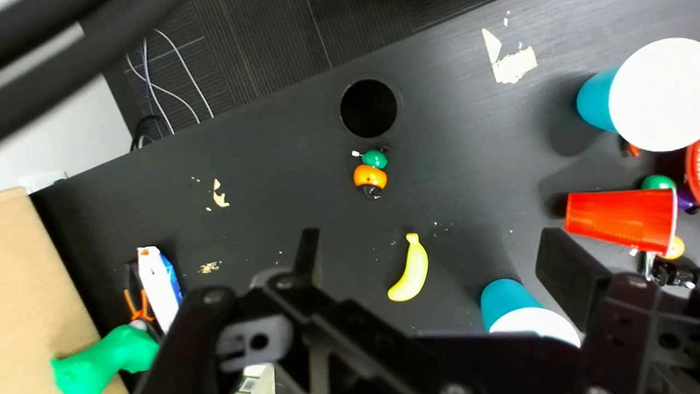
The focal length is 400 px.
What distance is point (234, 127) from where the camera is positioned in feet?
1.758

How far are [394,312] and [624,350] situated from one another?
51.2 centimetres

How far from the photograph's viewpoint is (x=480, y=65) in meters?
0.482

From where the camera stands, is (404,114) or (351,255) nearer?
(404,114)

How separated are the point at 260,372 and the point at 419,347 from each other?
609mm

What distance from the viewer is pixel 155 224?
0.586 metres

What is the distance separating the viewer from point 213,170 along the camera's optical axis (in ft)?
1.818

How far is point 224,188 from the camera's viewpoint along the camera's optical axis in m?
0.558

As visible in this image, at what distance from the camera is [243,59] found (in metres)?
1.248

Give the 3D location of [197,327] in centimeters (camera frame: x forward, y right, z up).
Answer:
(9.5, -3.7, -3.1)

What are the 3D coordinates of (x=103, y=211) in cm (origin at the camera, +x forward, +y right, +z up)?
(59.2, -36.8, -2.1)

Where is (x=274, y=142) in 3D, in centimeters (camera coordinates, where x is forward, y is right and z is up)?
(53.4, -10.5, 7.3)

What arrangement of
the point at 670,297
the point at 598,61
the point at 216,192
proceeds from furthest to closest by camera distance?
the point at 216,192
the point at 598,61
the point at 670,297

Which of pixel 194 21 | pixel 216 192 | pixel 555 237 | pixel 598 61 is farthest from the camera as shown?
pixel 194 21

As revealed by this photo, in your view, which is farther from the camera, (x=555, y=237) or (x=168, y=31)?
(x=168, y=31)

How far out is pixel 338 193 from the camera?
0.540m

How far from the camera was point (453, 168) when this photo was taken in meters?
0.515

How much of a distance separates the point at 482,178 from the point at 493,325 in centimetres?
18.0

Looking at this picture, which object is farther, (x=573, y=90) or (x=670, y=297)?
(x=573, y=90)

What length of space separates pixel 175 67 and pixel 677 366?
4.638ft

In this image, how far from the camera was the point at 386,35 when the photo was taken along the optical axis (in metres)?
1.183

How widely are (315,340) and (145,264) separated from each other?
1.890 feet

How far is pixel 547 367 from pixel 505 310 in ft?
1.294
